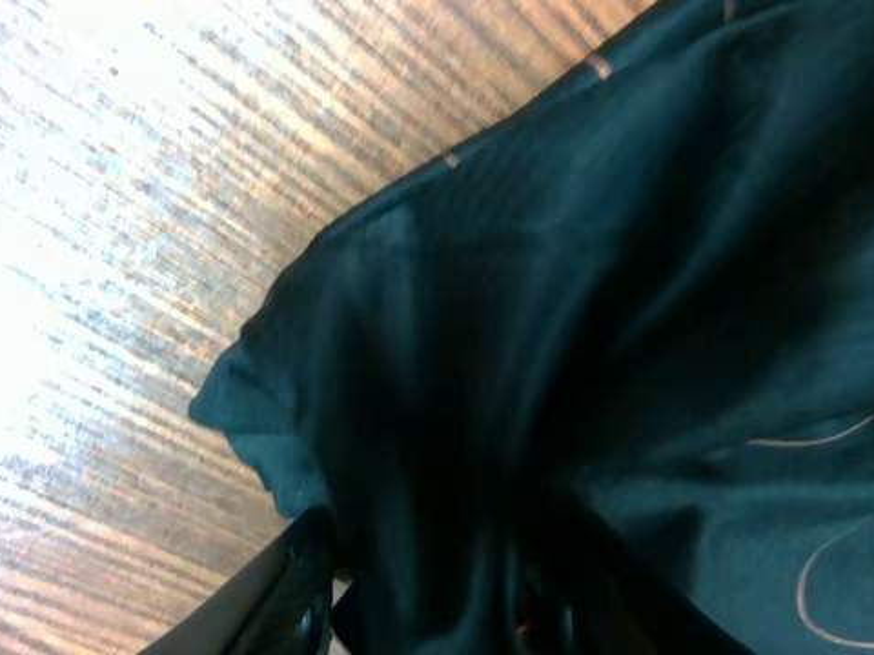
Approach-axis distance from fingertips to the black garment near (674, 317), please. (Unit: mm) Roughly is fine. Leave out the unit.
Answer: 14
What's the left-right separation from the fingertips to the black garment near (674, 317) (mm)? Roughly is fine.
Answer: 36 right
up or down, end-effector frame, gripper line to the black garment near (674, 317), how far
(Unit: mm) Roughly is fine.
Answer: 33 up
